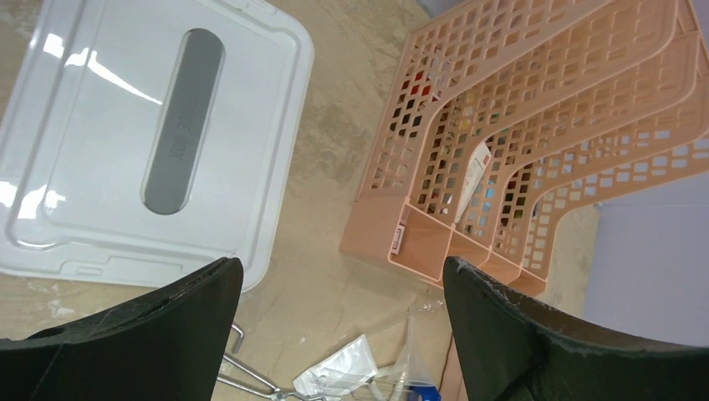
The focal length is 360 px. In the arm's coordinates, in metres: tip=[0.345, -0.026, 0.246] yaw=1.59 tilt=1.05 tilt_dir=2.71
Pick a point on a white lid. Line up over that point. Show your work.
White lid: at (131, 205)
Spot straight below the gripper: (203, 243)
Offset right in the picture ≈ -0.056 m
Offset up in the picture ≈ 0.033 m
Picture right, in the arm's axes = (cos(yaw), sin(yaw)) = (cos(1.59), sin(1.59)) = (-0.019, 1.000)
Picture up, in the arm's axes = (-sin(yaw), cos(yaw)) = (-1.000, -0.019)
Move = offset right × picture right + offset up × picture up = -0.056 × (-0.019, 1.000) + 0.033 × (-1.000, -0.019) = (-0.032, -0.057) m
Target = tip + move = (0.345, -0.026) + (-0.032, -0.057) = (0.313, -0.083) m
Distance to move = √((-0.032)² + (-0.057)²) = 0.065 m
Lined up already (within 0.02 m)? 0.065 ≥ 0.02, so no
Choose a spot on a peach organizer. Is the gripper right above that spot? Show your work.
Peach organizer: at (548, 79)
Spot straight below the gripper: (203, 243)
Offset right in the picture ≈ 0.306 m
Offset up in the picture ≈ 0.175 m
Picture right, in the arm's axes = (cos(yaw), sin(yaw)) = (cos(1.59), sin(1.59)) = (-0.019, 1.000)
Picture up, in the arm's axes = (-sin(yaw), cos(yaw)) = (-1.000, -0.019)
Move = offset right × picture right + offset up × picture up = 0.306 × (-0.019, 1.000) + 0.175 × (-1.000, -0.019) = (-0.181, 0.303) m
Target = tip + move = (0.345, -0.026) + (-0.181, 0.303) = (0.164, 0.277) m
Distance to move = √((-0.181)² + 0.303²) = 0.353 m
Lined up (within 0.02 m)? 0.353 ≥ 0.02, so no
